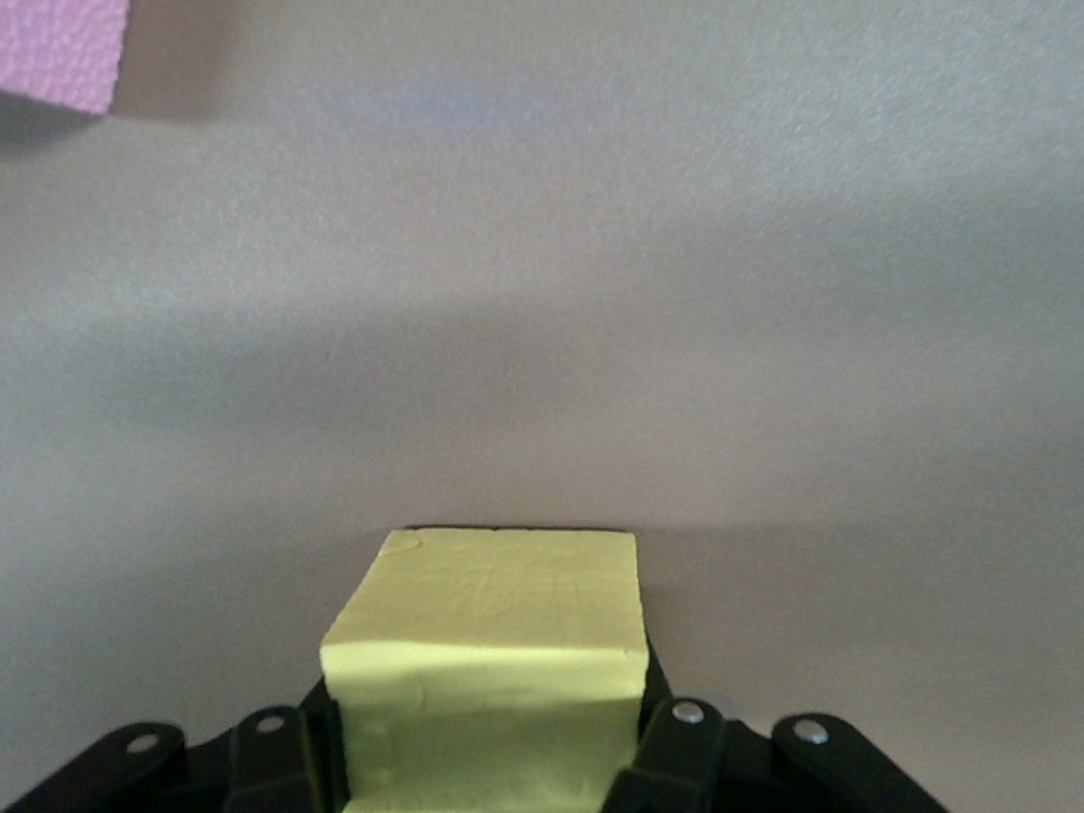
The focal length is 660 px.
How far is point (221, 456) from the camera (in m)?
0.176
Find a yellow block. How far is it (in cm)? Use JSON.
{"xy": [483, 659], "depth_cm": 11.3}
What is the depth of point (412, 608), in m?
0.126
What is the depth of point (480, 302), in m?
0.161
